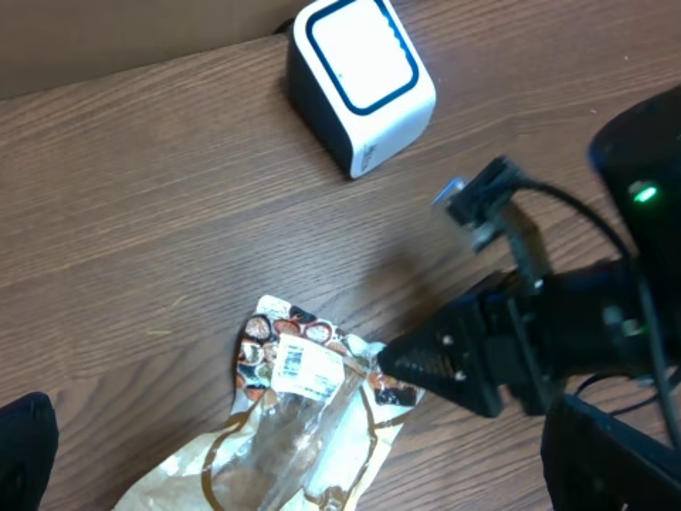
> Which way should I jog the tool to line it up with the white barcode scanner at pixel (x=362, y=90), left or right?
Easy: right.
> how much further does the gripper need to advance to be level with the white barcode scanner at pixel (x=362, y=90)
0.301 m along the approach axis.
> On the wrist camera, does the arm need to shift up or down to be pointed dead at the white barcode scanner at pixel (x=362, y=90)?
Go up.
